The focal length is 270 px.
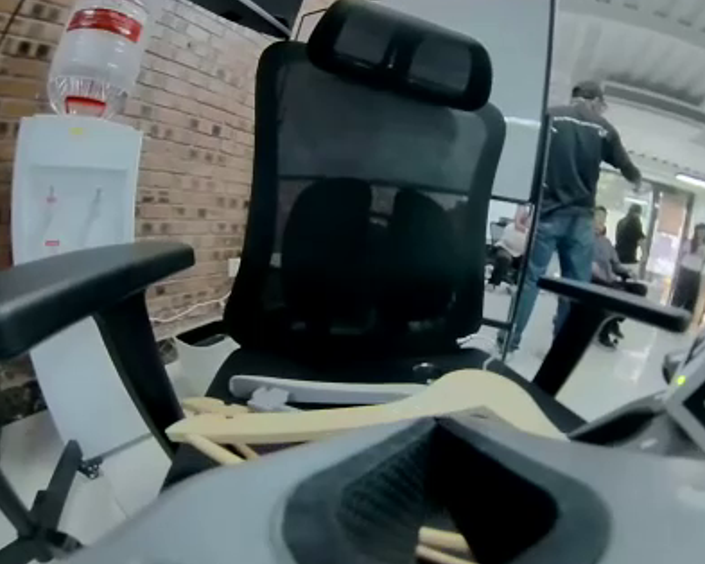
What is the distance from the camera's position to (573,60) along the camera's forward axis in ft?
5.43

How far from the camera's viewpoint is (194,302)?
1.16m

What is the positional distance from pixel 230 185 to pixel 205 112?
0.32 m

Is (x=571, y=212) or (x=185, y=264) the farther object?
(x=571, y=212)

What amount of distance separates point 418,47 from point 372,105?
149 mm

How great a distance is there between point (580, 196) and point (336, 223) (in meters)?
1.27

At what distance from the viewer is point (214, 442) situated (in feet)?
0.54

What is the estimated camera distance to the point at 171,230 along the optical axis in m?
1.01

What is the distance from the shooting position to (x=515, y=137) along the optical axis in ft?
2.25

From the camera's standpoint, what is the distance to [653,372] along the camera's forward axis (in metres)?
1.06

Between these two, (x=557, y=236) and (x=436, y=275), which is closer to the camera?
(x=436, y=275)

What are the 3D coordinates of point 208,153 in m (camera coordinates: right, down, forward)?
(-0.606, -0.516, 1.046)

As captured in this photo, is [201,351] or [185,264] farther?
[201,351]

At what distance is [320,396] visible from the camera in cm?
30.9

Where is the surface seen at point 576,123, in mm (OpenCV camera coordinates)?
(1029, -798, 903)

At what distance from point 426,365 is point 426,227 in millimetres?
245

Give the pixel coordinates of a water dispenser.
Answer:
(81,187)

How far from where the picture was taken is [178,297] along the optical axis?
3.581 feet
